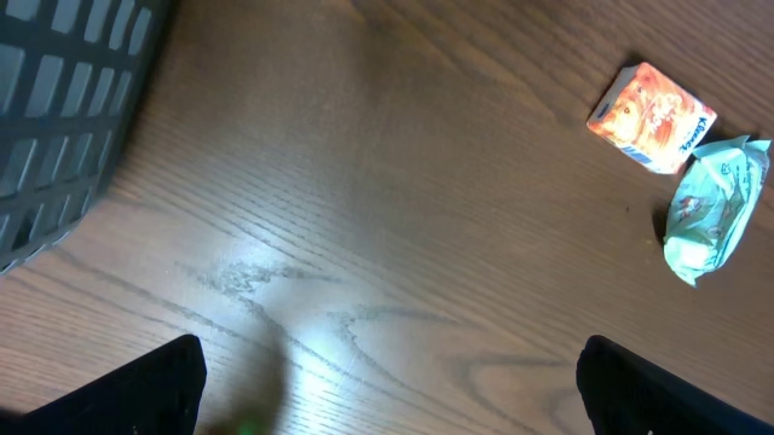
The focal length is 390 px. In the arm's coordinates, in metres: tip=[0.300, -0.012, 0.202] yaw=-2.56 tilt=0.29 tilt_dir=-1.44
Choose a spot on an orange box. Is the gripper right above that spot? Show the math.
Orange box: pixel (651, 119)
Where the gripper would land: (352, 210)
Error right in the image ≈ 0.213 m
Error up in the image ≈ 0.071 m
Image right, in the arm's axes = (cos(yaw), sin(yaw)) = (cos(-2.56), sin(-2.56)) = (-0.836, -0.549)
Image up, in the arm's axes = (-sin(yaw), cos(yaw)) = (0.549, -0.836)
Move = error right · image right + error up · image up = 0.213 · (-0.836, -0.549) + 0.071 · (0.549, -0.836) = (-0.139, -0.176) m
Goal = tip + move = (0.300, -0.012) + (-0.139, -0.176) = (0.161, -0.188) m
Distance to move = √((-0.139)² + (-0.176)²) = 0.224 m
Lined up (within 0.02 m)? 0.224 ≥ 0.02, so no
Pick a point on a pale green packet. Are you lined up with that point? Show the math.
Pale green packet: pixel (721, 185)
Where the gripper would land: (352, 210)
Error right in the image ≈ 0.286 m
Error up in the image ≈ 0.022 m
Image right, in the arm's axes = (cos(yaw), sin(yaw)) = (cos(-2.56), sin(-2.56)) = (-0.836, -0.549)
Image up, in the arm's axes = (-sin(yaw), cos(yaw)) = (0.549, -0.836)
Move = error right · image right + error up · image up = 0.286 · (-0.836, -0.549) + 0.022 · (0.549, -0.836) = (-0.227, -0.175) m
Goal = tip + move = (0.300, -0.012) + (-0.227, -0.175) = (0.073, -0.187) m
Distance to move = √((-0.227)² + (-0.175)²) = 0.287 m
Lined up (within 0.02 m)? 0.287 ≥ 0.02, so no
